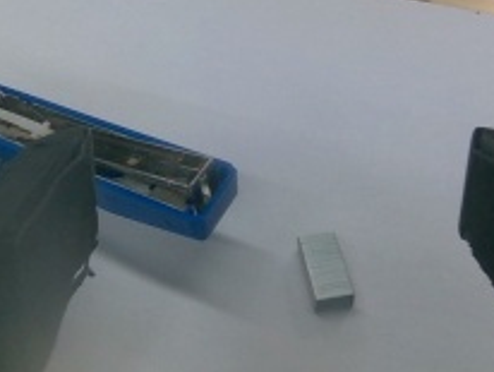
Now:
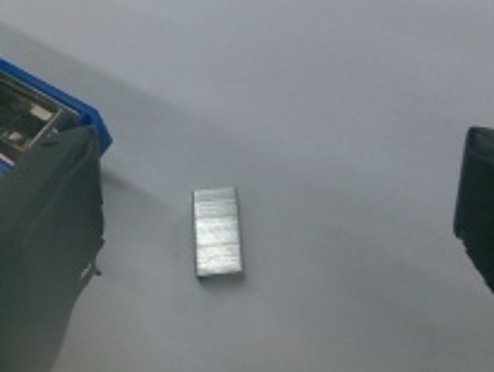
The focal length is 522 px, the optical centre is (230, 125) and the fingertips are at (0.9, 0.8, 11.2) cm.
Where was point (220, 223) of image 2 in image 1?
[326, 260]
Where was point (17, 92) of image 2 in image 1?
[167, 152]
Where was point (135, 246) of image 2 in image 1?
[253, 289]
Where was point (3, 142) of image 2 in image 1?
[162, 186]
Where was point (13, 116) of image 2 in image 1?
[165, 168]
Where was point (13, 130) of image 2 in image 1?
[168, 177]
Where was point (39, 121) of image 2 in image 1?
[190, 170]
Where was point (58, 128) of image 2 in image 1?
[208, 174]
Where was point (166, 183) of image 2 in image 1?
[270, 237]
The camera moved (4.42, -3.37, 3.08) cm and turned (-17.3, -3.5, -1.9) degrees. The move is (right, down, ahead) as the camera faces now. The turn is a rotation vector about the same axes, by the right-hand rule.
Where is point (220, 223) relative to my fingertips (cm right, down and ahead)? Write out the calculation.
Same point in image 1: (326, 260)
Lens distortion: small
Corrected for the turn = (326, 260) rotated by (17.3, 3.5, 1.9) degrees = (354, 104)
Parallax in x = 354 - 220 = 134 px
Pixels from centre = 354 - 230 = 124 px
Depth = (focal length * move right - pixels from centre * move ahead) / parallax = (522 * 4.42 - 124 * 3.08) / 134 = (2307.24 - 381.92) / 134 = 1925.32 / 134 = 14.4 cm
Right of the camera = (x - centre x) * depth / focal length = (220 - 230) * 14.4 / 522 = -0.3 cm
Down from the camera = (y - centre y) * depth / focal length = (223 - 125) * 14.4 / 522 = 2.7 cm
From the fingertips = (right, down, depth) - fingertips = (-0.3, 2.7, 14.4) - (0.9, 0.8, 11.2) = (-1.2, 1.9, 3.2) cm
Would the fingertips close on that exact spot? no
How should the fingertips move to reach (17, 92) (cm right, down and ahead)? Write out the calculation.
Same point in image 1: (167, 152)
Lens distortion: small
Corrected for the turn = (167, 152) rotated by (17.3, 3.5, 1.9) degrees = (200, -10)
Parallax in x = 200 - 17 = 183 px
Pixels from centre = 200 - 230 = -30 px
Depth = (focal length * move right - pixels from centre * move ahead) / parallax = (522 * 4.42 - (-30) * 3.08) / 183 = (2307.24 - (-92.4)) / 183 = 2399.64 / 183 = 13.1 cm
Right of the camera = (x - centre x) * depth / focal length = (17 - 230) * 13.1 / 522 = -5.3 cm
Down from the camera = (y - centre y) * depth / focal length = (92 - 125) * 13.1 / 522 = -0.8 cm
From the fingertips = (right, down, depth) - fingertips = (-5.3, -0.8, 13.1) - (0.9, 0.8, 11.2) = (-6.2, -1.6, 1.9) cm
Would the fingertips close on that exact spot? no
